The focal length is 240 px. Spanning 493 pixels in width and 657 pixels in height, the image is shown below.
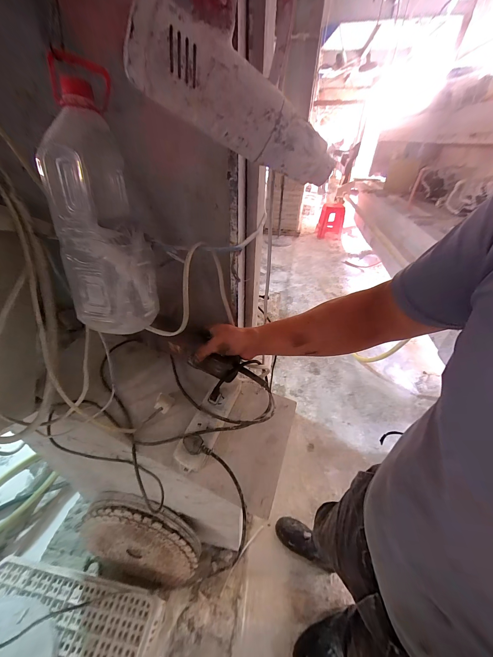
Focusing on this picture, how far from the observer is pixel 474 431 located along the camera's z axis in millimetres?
226

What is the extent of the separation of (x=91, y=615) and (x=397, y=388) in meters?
1.780

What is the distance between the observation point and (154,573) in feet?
2.785

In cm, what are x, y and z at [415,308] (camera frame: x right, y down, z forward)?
(20.1, -2.4, 28.9)

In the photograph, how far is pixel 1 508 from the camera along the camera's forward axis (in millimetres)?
1124

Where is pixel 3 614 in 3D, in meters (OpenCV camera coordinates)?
(-0.718, 0.845, 0.720)

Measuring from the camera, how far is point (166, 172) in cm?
41.5

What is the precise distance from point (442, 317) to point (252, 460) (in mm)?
365

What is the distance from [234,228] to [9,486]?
5.652 feet

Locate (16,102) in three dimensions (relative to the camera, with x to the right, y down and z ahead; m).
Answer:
(-0.397, -0.391, 0.422)

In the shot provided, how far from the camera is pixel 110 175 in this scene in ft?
1.137

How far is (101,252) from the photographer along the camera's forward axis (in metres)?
0.313

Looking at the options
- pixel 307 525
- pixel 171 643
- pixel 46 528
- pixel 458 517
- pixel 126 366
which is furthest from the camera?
pixel 46 528

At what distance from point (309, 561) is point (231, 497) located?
831mm

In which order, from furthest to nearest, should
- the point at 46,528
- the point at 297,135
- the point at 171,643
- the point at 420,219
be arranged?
the point at 420,219
the point at 46,528
the point at 171,643
the point at 297,135

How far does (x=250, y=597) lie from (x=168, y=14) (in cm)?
137.4

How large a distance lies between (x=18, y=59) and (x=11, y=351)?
1.628 ft

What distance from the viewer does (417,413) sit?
56.70 inches

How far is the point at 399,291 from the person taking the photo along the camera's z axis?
30.8 centimetres

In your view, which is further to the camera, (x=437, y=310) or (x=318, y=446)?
(x=318, y=446)

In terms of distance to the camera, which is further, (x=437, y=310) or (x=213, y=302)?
(x=213, y=302)

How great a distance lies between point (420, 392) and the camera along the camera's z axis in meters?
1.583
